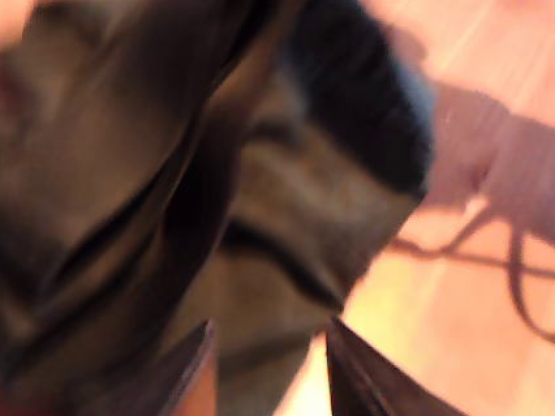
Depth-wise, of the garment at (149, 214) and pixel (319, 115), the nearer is the garment at (149, 214).
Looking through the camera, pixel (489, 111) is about 12.0 inches away.
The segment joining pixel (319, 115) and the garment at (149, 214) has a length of 3.9 inches.
